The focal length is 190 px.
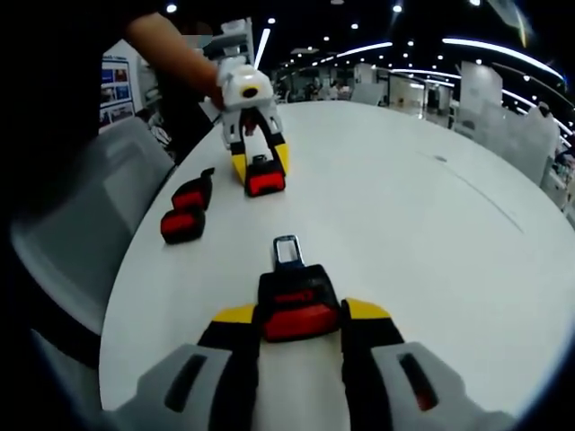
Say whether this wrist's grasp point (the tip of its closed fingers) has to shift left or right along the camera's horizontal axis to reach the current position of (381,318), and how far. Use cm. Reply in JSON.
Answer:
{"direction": "right", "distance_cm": 4.0}

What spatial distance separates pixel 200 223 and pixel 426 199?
284 millimetres

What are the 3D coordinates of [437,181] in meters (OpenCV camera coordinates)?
(0.244, -0.066, 0.250)

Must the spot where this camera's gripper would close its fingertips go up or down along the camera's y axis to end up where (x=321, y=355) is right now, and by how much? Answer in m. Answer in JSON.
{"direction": "down", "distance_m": 0.023}

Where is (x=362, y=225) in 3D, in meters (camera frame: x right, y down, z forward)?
(0.071, 0.005, 0.186)

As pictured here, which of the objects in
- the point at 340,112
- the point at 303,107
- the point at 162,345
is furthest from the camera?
the point at 303,107

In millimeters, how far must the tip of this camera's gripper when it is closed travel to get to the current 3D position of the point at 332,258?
54

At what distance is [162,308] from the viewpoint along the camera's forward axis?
125mm

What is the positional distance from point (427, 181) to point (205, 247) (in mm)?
329

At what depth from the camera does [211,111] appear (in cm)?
105.9

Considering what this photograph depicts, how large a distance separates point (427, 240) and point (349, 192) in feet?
0.378

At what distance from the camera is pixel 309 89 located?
481.4cm

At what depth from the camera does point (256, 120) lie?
0.287 meters

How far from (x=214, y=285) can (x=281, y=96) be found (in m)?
5.369

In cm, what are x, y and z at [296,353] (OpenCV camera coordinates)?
(0.1, 8.5, 10.0)

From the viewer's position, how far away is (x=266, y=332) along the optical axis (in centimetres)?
9.7

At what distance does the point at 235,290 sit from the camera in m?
0.141

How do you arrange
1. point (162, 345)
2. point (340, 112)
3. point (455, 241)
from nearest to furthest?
point (162, 345) < point (455, 241) < point (340, 112)

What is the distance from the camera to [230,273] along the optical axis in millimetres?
155

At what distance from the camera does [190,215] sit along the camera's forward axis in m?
0.181

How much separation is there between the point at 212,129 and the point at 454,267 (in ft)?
3.282

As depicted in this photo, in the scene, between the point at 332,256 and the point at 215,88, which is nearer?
the point at 332,256

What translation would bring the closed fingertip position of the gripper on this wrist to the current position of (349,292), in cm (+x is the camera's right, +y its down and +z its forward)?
(3.8, -0.8, 0.6)

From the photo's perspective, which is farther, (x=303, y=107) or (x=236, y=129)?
(x=303, y=107)

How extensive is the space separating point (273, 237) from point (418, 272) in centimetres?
14.0

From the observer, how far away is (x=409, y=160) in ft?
1.040

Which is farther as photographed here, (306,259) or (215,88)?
(215,88)
